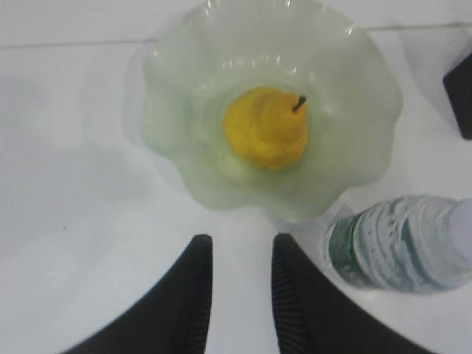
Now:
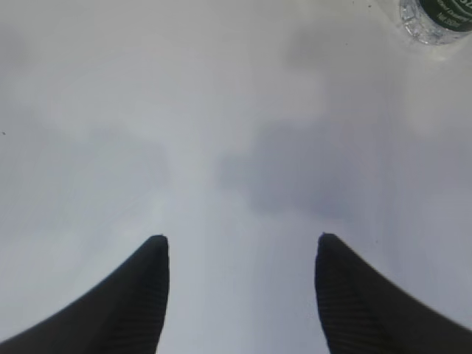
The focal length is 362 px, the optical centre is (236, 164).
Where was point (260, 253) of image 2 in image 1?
out of view
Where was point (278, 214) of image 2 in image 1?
out of view
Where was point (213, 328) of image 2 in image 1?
out of view
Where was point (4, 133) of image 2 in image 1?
out of view
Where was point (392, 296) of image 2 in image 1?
on the gripper
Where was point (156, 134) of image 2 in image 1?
out of view
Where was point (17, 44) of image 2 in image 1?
out of view
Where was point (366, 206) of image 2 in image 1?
out of view
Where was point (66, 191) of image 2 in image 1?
out of view
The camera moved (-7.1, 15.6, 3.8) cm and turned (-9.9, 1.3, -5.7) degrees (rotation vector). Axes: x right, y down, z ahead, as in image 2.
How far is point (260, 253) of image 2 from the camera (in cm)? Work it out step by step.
Same point in image 1: out of view, so can't triangulate
Depth ≈ 25.3 cm
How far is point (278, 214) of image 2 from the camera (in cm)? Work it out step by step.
Same point in image 1: out of view, so can't triangulate
Depth ≈ 25.7 cm
